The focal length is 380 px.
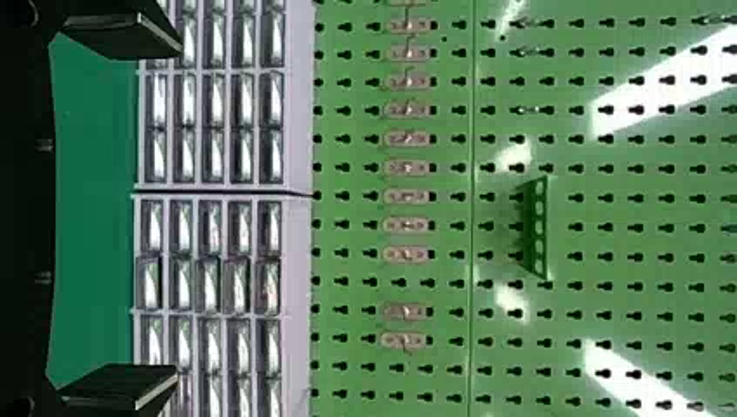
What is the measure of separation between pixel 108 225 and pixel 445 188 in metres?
0.501

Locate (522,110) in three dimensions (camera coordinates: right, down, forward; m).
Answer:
(0.260, -0.175, 0.642)

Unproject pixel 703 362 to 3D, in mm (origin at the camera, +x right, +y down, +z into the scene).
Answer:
(552, 249, 616)

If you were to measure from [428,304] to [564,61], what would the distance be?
0.475m

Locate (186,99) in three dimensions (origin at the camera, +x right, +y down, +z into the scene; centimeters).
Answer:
(-25.4, -15.6, 51.8)

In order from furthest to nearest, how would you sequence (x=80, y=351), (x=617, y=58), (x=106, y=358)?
1. (x=617, y=58)
2. (x=106, y=358)
3. (x=80, y=351)

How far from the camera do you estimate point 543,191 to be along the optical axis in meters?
0.601

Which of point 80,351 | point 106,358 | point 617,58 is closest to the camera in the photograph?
point 80,351

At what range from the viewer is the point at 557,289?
2.074ft

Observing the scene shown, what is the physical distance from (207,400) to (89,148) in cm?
36.6

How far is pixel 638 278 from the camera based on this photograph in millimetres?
622

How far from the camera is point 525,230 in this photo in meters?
0.632

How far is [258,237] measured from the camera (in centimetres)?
50.3

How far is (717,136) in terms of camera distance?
616mm

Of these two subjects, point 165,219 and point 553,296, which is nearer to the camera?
point 165,219

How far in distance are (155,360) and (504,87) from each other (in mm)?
687

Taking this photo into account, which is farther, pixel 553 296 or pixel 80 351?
pixel 553 296

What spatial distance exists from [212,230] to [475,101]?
1.535 ft

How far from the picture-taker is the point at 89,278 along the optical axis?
1.503 feet

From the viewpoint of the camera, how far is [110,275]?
48.7 cm

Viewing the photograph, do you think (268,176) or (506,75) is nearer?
(268,176)

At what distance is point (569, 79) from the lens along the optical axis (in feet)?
2.074

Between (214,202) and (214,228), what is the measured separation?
0.117 ft
